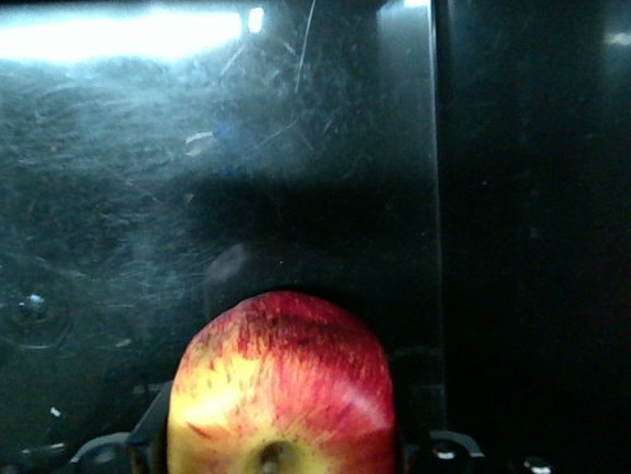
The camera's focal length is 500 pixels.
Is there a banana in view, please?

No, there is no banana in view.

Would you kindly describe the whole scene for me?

An apple with red and yellow skin is at the bottom of the view, with dark gripper parts around it. Behind it is a glossy black surface with many scratches and a bright light reflection at the upper left. The right side of the scene is very dark.

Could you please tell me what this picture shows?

A red-and-yellow apple sits at the bottom of the view, against a dark, scratched, shiny surface.

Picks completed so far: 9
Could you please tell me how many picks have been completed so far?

9 picks

Give me the direct distance from the small round red-and-yellow apple at (284, 416) to the point at (544, 159). (in millimetres) Format: JSON

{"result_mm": 89}

